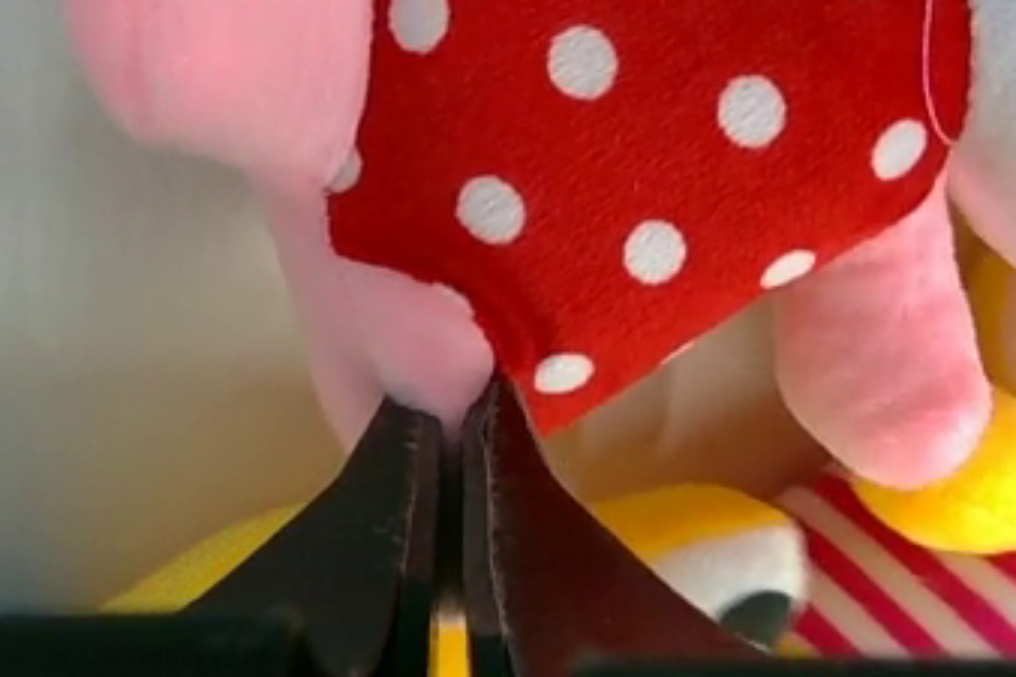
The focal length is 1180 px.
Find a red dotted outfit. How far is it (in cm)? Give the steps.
Location: (674, 52)
Opposite edges: (365, 119), (969, 55)
Apparent size = sqrt((969 - 365)**2 + (119 - 55)**2) = 607 px
Real size ~ 7.2 cm
Distance = focal length * real size / apparent size = 1180 * 7.2 / 607 = 14.0 cm
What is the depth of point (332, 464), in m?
0.217
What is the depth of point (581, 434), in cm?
22.5
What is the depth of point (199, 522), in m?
0.215
